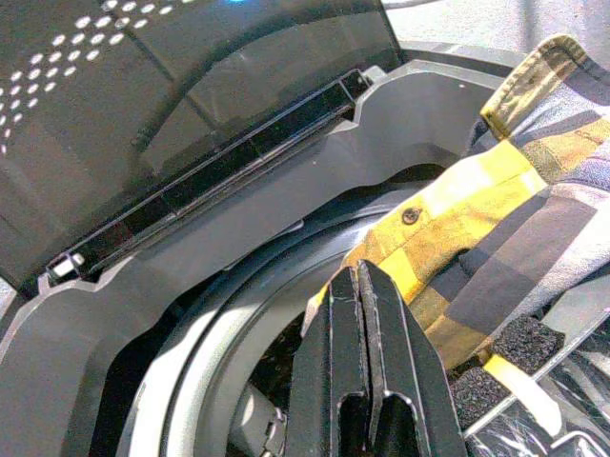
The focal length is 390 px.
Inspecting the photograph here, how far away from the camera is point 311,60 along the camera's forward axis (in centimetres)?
35.6

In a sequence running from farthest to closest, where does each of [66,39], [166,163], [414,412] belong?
1. [166,163]
2. [66,39]
3. [414,412]

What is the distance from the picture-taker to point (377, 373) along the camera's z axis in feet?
0.234

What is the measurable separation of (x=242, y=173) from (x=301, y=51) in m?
0.123

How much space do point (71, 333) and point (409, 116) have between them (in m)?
0.367

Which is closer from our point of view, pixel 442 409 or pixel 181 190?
pixel 442 409

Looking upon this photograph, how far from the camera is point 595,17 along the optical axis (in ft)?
1.832

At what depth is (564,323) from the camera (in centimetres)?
9.7

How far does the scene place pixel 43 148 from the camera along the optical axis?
0.325 m

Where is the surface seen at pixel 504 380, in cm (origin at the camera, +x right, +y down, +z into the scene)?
(4.9, 3.8, 9.5)

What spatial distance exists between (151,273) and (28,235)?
11.4 cm

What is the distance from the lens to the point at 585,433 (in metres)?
0.083

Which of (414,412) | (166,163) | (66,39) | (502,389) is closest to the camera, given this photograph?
(414,412)

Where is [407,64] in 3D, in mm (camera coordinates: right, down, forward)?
(96, -152, 360)

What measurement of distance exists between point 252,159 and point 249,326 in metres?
0.215

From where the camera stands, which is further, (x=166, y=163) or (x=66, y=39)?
(x=166, y=163)

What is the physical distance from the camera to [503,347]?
0.105 meters

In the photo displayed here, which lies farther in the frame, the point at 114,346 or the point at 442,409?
the point at 114,346

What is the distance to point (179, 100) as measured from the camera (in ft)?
1.107

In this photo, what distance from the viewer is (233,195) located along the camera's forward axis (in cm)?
36.0

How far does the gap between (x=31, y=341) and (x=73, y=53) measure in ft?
0.786

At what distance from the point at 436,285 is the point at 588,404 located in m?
0.058

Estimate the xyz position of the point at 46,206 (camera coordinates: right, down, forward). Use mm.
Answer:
(-234, -19, 350)
